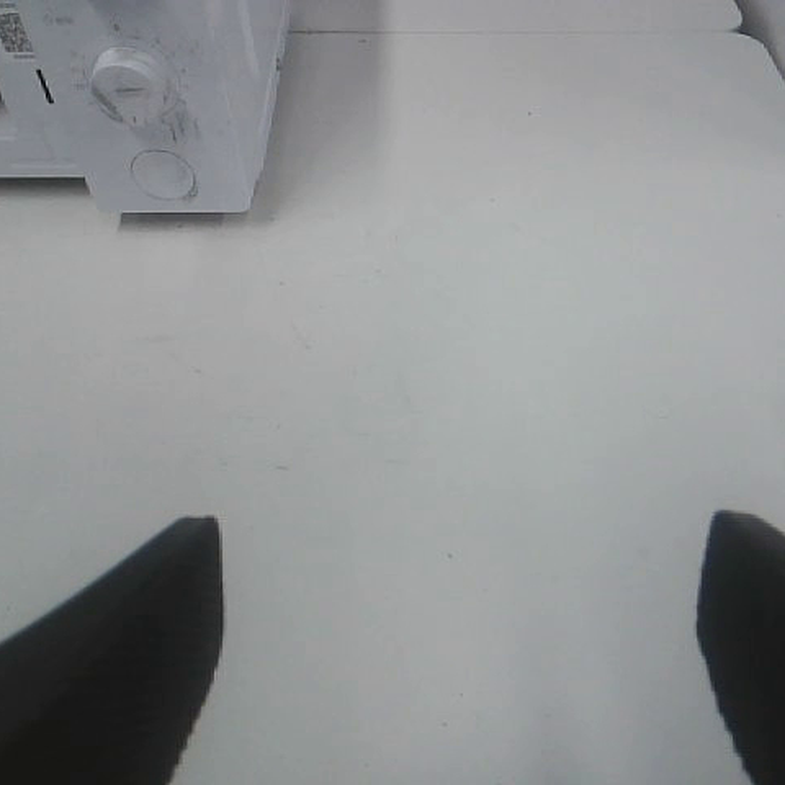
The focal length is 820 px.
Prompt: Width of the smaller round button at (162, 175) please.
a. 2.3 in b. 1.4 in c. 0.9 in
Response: b

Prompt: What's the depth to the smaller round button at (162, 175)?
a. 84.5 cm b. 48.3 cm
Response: b

